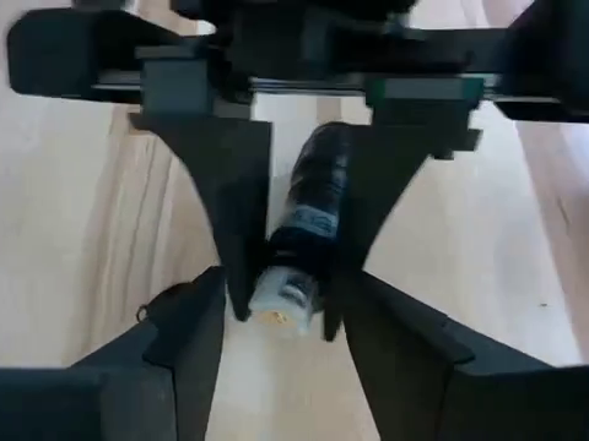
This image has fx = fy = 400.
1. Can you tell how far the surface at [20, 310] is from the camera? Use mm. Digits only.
186
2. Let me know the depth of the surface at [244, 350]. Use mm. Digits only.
178
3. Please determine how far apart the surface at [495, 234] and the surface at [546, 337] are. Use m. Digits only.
0.050
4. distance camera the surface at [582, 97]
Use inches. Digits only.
3.2
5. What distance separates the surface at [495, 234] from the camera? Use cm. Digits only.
20.2
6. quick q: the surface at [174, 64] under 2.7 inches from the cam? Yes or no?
No.
